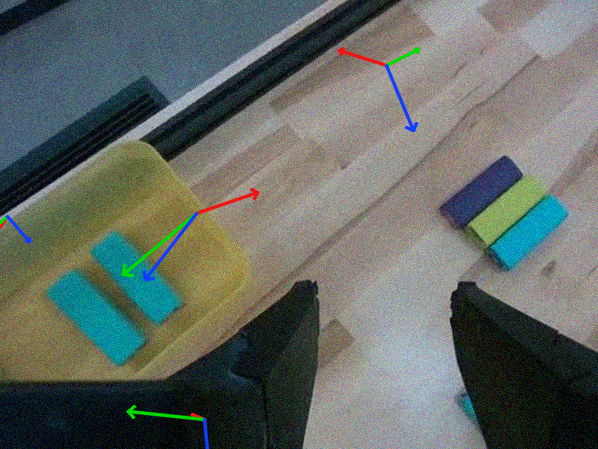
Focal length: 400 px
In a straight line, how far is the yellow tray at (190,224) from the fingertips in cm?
25.2cm

